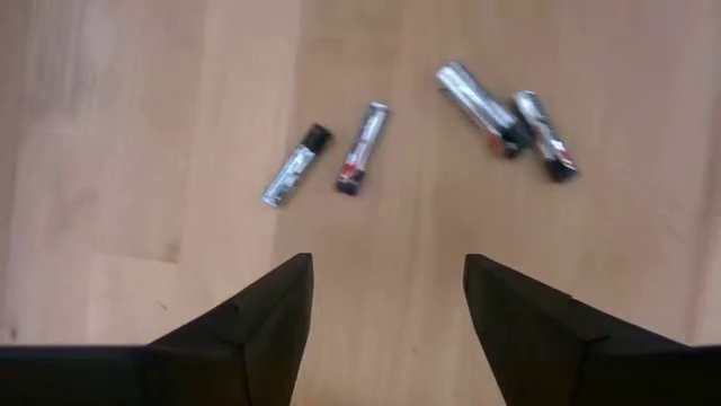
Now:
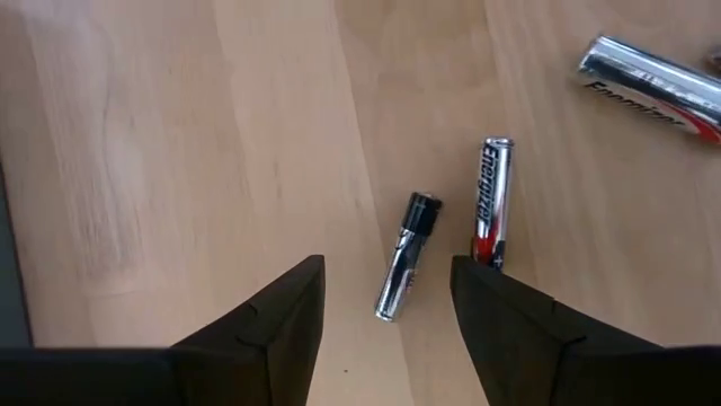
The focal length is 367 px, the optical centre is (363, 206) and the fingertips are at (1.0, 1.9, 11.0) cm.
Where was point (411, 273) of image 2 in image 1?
[299, 177]
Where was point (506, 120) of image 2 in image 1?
[392, 95]
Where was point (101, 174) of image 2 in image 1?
[72, 31]
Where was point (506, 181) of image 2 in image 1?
[375, 132]
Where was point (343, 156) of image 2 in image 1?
[276, 82]
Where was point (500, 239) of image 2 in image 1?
[362, 170]
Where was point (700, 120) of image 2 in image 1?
[492, 131]
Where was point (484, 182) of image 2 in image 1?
[362, 128]
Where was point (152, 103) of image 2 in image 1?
out of view
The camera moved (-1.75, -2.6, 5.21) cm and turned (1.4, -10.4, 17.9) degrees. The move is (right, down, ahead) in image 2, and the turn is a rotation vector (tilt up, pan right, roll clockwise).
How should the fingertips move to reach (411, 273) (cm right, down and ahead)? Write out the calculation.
Same point in image 1: (299, 177)
Lens distortion: small
With the camera's turn undone = (299, 177) rotated by (-1.4, 10.4, -17.9) degrees = (361, 197)
Parallax in y = 197 − 273 = -76 px
Pixels from centre = 197 − 206 = -9 px
Depth = (focal length × move down − pixels from centre × move ahead) ÷ parallax = (367 × (-2.6) − (-9) × 5.21) ÷ (-76) = (-954.2 − (-46.89)) ÷ (-76) = -907.31 ÷ (-76) = 11.9 cm
Right of the camera = (x − centre x) × depth ÷ focal length = (411 − 363) × 11.9 ÷ 367 = 1.6 cm
Down from the camera = (y − centre y) × depth ÷ focal length = (273 − 206) × 11.9 ÷ 367 = 2.2 cm
Offset = (right, down, depth) − fingertips = (1.6, 2.2, 11.9) − (1.0, 1.9, 11.0) = (0.6, 0.3, 0.9) cm
Between the fingers? maybe
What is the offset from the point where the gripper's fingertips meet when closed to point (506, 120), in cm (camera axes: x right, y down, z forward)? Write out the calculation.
Same point in image 1: (392, 95)
Lens distortion: small
With the camera's turn undone = (392, 95) rotated by (-1.4, 10.4, -17.9) degrees = (424, 88)
Parallax in x = 424 − 506 = -82 px
Pixels from centre = 424 − 363 = 61 px
Depth = (focal length × move right − pixels from centre × move ahead) ÷ parallax = (367 × (-1.75) − 61 × 5.21) ÷ (-82) = (-642.25 − 317.81) ÷ (-82) = -960.06 ÷ (-82) = 11.7 cm
Right of the camera = (x − centre x) × depth ÷ focal length = (506 − 363) × 11.7 ÷ 367 = 4.6 cm
Down from the camera = (y − centre y) × depth ÷ focal length = (120 − 206) × 11.7 ÷ 367 = -2.7 cm
Offset = (right, down, depth) − fingertips = (4.6, -2.7, 11.7) − (1.0, 1.9, 11.0) = (3.6, -4.6, 0.7) cm
Between the fingers? no
